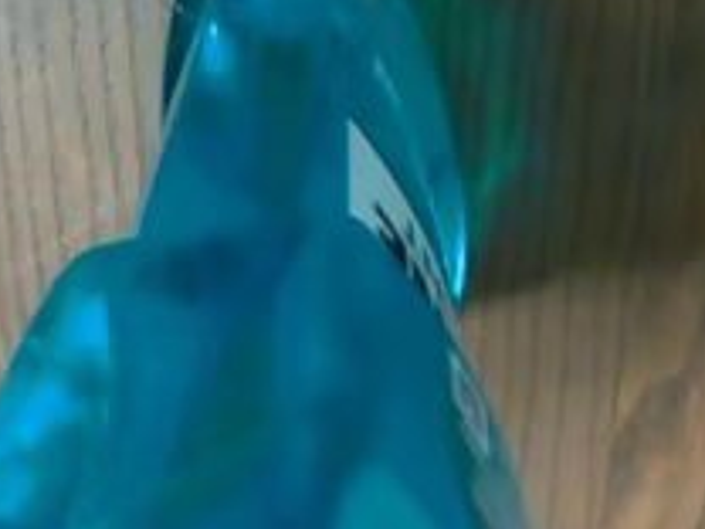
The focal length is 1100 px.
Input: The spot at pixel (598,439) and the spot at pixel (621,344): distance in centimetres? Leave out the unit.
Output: 2.3
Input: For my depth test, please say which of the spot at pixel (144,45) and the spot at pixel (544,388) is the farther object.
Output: spot at pixel (544,388)
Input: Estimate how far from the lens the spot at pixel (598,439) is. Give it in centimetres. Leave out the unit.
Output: 21.8
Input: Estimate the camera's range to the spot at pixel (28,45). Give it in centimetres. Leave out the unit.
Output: 17.2
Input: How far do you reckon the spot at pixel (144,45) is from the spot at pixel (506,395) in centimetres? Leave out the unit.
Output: 9.4
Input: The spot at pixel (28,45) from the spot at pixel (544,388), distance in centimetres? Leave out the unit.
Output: 11.2
